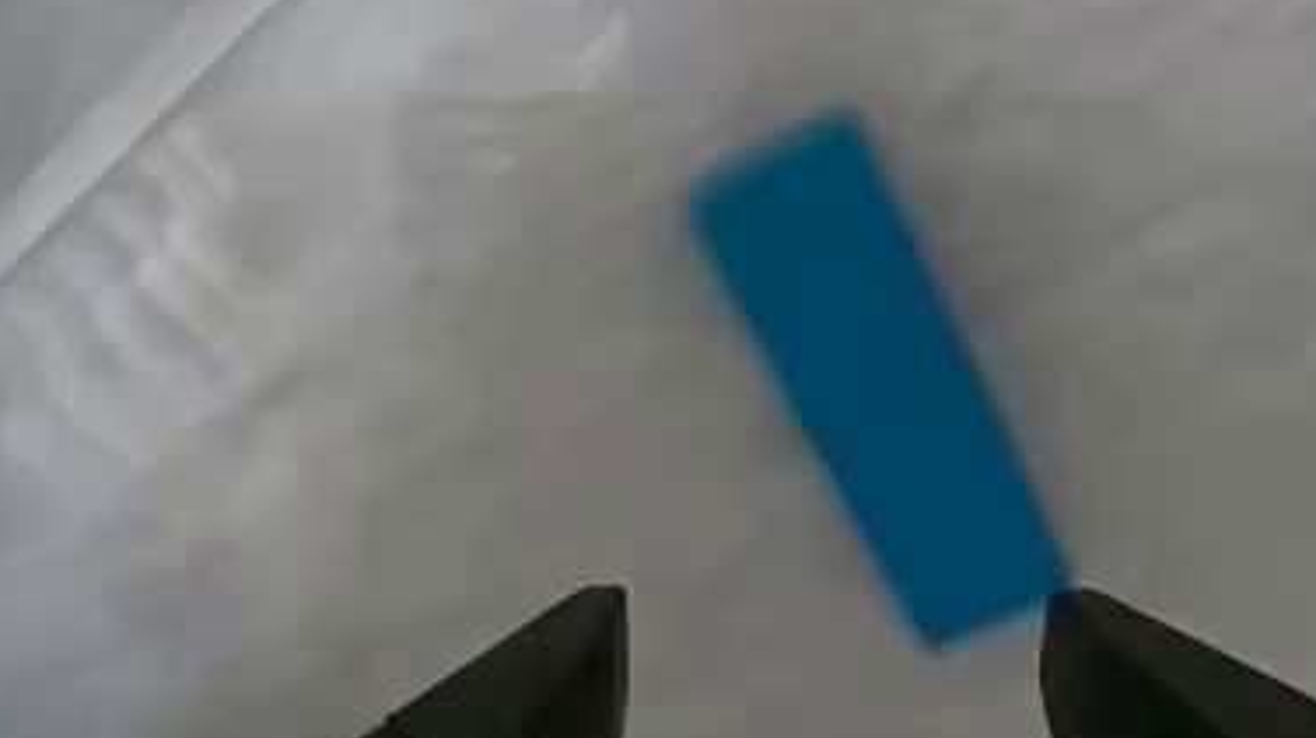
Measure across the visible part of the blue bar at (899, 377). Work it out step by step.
Actual size ≈ 2.4 cm
Endpoints: (801, 426), (964, 345)
Size in the image = sqrt((964 - 801)^2 + (426 - 345)^2) = 182 px
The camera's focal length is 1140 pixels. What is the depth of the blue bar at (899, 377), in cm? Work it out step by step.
Distance from the camera = focal length * actual size / size in the image = 1140 * 2.4 / 182 = 15.0 cm
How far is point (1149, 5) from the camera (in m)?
0.148
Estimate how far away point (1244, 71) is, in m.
0.151
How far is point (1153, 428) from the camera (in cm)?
17.0
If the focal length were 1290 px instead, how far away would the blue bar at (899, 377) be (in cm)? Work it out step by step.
Distance from the camera = focal length * actual size / size in the image = 1290 * 2.4 / 182 = 17.0 cm
